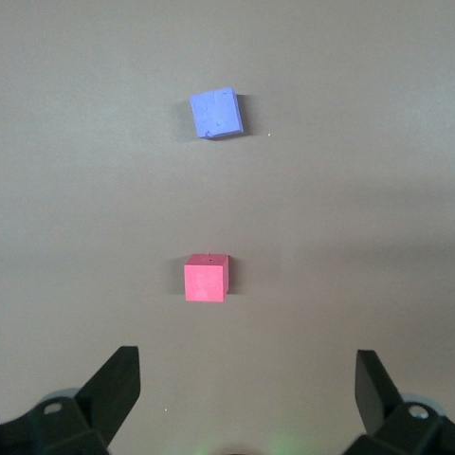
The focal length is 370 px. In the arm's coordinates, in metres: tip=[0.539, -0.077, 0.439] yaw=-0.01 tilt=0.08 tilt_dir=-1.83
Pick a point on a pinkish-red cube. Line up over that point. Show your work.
Pinkish-red cube: pixel (206, 270)
Where the gripper would land: (270, 223)
Offset right in the image ≈ -0.098 m
Offset up in the image ≈ -0.064 m
Image right, in the arm's axes = (cos(yaw), sin(yaw)) = (cos(-0.01), sin(-0.01)) = (1.000, -0.010)
Image up, in the arm's axes = (-sin(yaw), cos(yaw)) = (0.010, 1.000)
Move = offset right × image right + offset up × image up = -0.098 × (1.000, -0.010) + (-0.064) × (0.010, 1.000) = (-0.099, -0.063) m
New position = tip + move = (0.539, -0.077) + (-0.099, -0.063) = (0.440, -0.140) m
Distance to move = √((-0.099)² + (-0.063)²) = 0.117 m
Lined up before the move (within 0.02 m)? 0.117 ≥ 0.02, so no
